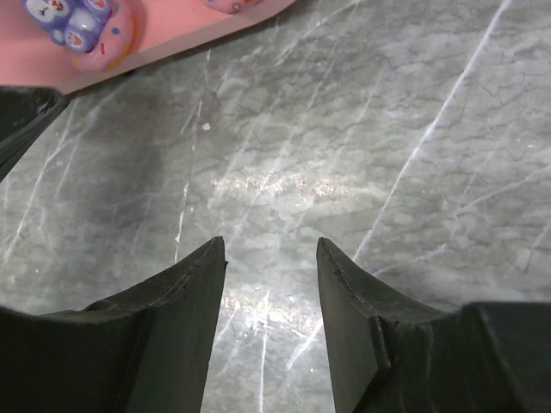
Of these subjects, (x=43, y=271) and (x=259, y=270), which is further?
(x=43, y=271)

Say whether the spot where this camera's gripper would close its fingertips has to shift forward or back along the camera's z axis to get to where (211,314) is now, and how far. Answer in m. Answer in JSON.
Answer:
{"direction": "back", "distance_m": 0.027}

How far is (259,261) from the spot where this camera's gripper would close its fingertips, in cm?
7.7

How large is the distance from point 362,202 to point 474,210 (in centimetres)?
6.0

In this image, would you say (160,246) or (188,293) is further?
(160,246)

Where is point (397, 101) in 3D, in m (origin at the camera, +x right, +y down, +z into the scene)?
(0.069, -0.062, 0.202)

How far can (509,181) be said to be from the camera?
17.6 centimetres

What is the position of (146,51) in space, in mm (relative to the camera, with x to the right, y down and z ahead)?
(-97, -111, 242)

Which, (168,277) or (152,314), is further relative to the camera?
(168,277)

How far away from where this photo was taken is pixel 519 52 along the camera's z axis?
0.18 meters

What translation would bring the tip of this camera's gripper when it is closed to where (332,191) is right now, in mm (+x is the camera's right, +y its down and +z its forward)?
(37, -27, 61)

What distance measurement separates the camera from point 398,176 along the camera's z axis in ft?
0.65

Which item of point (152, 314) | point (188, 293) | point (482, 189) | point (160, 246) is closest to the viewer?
point (152, 314)

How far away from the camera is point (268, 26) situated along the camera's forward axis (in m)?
0.24

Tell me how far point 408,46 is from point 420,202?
3.75 inches

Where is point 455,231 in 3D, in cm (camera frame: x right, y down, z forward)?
(9.4, 1.4, 18.3)

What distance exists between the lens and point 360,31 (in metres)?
0.21

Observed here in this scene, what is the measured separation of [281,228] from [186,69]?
0.15m

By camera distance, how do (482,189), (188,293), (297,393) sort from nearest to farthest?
(188,293) < (482,189) < (297,393)

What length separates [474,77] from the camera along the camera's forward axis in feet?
0.61

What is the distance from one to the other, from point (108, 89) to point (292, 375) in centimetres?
27.4

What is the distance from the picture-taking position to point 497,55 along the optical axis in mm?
184

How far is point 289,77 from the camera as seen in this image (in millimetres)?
229

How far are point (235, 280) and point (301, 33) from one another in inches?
6.84

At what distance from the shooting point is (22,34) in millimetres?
298

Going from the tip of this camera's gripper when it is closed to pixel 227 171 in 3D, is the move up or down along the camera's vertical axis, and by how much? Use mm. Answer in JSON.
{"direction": "up", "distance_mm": 42}

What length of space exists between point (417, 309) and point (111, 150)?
281 mm
